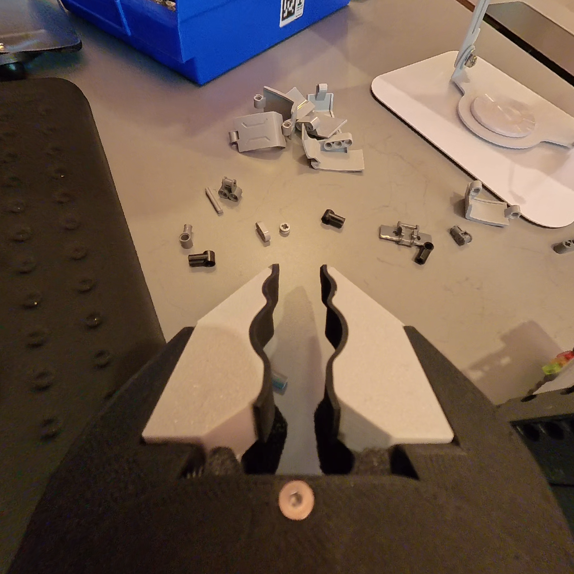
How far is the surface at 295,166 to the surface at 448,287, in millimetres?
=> roughly 150 mm
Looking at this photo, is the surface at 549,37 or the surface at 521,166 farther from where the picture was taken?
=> Looks like the surface at 549,37.
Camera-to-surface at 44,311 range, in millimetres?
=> Its depth is about 151 mm.
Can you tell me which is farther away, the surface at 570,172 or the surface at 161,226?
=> The surface at 570,172 is farther.
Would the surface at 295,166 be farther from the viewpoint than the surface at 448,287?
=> Yes
